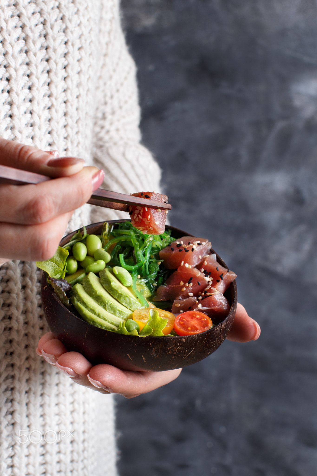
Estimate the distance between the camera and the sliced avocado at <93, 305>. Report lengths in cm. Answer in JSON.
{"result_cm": 30.2}
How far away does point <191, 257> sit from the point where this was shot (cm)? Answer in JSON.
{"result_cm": 33.8}
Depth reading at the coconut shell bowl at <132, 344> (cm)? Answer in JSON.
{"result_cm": 28.0}
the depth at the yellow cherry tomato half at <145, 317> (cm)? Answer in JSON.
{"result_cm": 30.2}
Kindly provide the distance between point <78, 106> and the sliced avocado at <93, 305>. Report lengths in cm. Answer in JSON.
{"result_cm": 19.1}
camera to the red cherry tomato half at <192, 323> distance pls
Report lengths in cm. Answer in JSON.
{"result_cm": 30.0}
